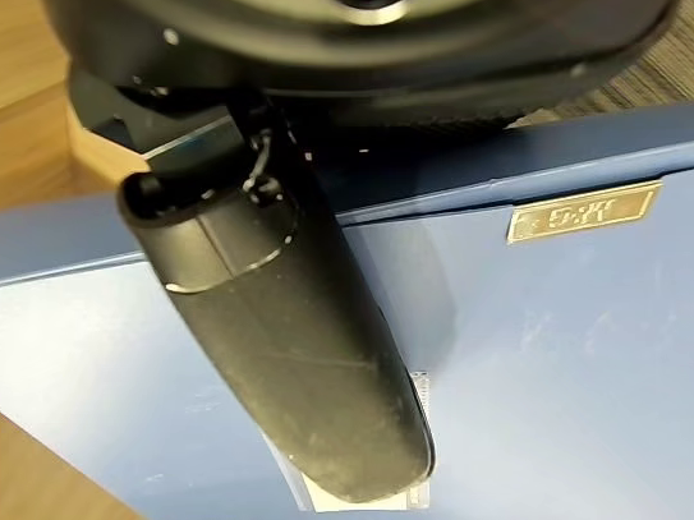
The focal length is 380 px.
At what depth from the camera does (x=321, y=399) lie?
6.4 centimetres

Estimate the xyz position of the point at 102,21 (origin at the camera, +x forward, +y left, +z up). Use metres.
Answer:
(0.042, 0.026, 0.026)

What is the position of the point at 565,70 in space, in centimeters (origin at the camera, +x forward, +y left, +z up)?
(4.9, -2.8, 2.4)

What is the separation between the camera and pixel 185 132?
48mm

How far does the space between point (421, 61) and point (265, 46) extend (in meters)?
0.02

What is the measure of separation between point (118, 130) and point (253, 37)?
0.082 feet

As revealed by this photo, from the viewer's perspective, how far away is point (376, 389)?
66 millimetres

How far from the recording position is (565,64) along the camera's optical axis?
0.158 ft

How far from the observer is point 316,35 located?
0.136 ft

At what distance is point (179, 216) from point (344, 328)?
0.03 metres

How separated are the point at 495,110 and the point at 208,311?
0.05m

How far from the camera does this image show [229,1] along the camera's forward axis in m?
0.04

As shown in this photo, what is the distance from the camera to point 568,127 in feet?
0.26

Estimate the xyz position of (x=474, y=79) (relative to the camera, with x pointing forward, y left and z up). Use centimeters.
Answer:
(4.8, -1.6, 2.2)

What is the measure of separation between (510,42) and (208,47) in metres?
0.03

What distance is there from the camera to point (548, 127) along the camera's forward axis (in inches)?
3.15

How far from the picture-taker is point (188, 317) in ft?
0.18

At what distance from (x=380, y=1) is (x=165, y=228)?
3.4 cm
